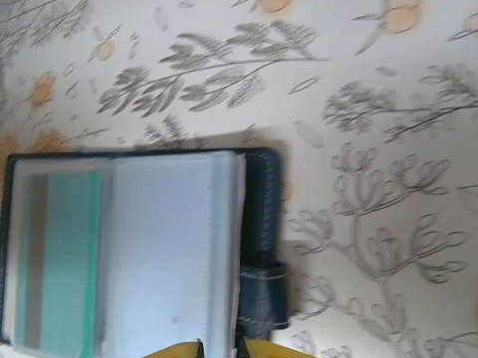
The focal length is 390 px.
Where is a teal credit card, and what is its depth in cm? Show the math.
Position in the image: (54, 325)
Opposite edges: (53, 357), (61, 173)
Apparent size = sqrt((61 - 53)^2 + (357 - 173)^2) = 184 px
True size ≈ 8.7 cm
Distance from the camera = focal length * true size / apparent size = 390 * 8.7 / 184 = 18.4 cm
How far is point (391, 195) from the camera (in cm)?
12.7
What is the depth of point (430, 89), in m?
0.123
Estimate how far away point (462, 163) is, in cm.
11.8
